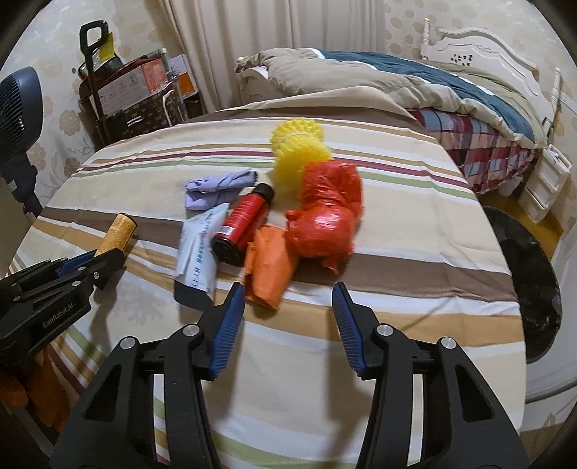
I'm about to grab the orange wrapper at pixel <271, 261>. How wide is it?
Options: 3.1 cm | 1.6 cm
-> 3.1 cm
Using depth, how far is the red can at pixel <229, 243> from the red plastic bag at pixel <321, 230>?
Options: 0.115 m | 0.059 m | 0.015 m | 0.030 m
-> 0.059 m
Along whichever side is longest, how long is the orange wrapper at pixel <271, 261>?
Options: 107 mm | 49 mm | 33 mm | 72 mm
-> 49 mm
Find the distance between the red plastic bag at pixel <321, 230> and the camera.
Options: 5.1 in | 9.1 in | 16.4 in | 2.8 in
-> 5.1 in
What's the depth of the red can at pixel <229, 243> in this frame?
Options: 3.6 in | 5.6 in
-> 5.6 in
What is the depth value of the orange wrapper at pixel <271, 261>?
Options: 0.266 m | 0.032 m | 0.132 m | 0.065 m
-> 0.132 m
